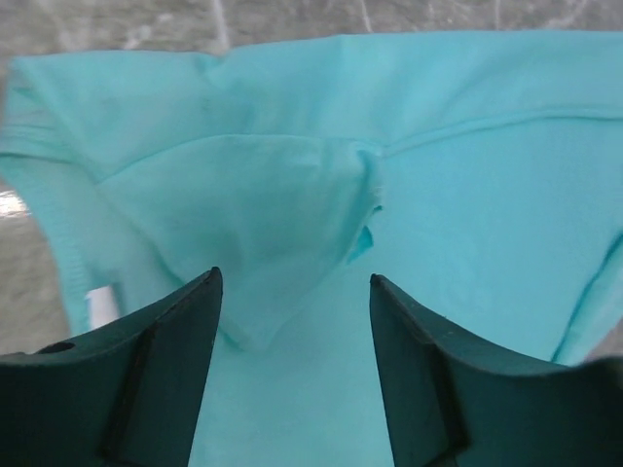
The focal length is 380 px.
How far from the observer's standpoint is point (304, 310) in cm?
26.5

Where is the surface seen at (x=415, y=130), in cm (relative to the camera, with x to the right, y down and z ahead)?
(7.9, -7.9, 28.7)

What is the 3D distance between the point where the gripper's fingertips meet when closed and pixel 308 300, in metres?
0.119

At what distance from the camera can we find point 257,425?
255 millimetres

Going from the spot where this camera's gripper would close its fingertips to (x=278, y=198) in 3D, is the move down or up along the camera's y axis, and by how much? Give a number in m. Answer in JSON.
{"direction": "up", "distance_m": 0.042}

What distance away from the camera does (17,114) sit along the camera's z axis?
19.0cm

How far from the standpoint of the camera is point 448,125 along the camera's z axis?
303mm

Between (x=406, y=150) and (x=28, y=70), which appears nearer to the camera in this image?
(x=28, y=70)

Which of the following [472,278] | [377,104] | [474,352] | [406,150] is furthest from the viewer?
[472,278]

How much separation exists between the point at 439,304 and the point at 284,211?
0.157 metres

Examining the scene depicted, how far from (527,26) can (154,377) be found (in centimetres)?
41.8

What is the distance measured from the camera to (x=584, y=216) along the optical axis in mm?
395

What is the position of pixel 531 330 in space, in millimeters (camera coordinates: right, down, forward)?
(217, 92, 369)

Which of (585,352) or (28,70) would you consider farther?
(585,352)

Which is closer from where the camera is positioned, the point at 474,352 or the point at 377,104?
the point at 474,352

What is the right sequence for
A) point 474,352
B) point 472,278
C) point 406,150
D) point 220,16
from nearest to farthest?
point 474,352
point 220,16
point 406,150
point 472,278

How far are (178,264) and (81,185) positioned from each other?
6.7 centimetres

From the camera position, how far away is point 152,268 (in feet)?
0.728

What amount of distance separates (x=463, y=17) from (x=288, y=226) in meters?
0.235

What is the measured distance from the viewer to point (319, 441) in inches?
10.87

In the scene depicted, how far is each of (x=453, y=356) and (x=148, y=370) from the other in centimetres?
6.5

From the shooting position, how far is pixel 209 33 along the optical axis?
0.232 meters

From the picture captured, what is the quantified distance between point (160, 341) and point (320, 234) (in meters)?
0.182

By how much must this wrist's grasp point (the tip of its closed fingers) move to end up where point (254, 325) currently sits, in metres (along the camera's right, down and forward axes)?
(-0.030, 0.040, 0.097)

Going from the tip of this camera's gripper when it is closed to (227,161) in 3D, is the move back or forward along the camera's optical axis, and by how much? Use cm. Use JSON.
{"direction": "forward", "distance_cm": 7.8}

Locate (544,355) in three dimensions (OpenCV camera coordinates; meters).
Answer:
(0.235, 0.120, 0.378)

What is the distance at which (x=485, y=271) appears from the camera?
0.336 m
